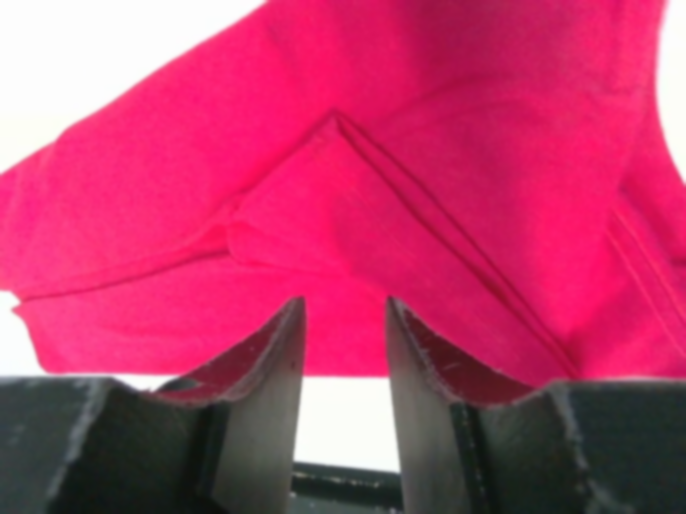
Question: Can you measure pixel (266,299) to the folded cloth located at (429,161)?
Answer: About 148 mm

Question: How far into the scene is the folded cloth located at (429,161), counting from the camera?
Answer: About 221 mm

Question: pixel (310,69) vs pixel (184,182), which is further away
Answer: Pixel (184,182)

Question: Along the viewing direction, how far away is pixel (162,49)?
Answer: About 275 mm

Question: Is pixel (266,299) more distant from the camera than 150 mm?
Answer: Yes

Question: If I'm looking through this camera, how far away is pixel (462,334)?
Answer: About 239 mm

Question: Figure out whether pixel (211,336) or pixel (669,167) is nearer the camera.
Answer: Pixel (669,167)

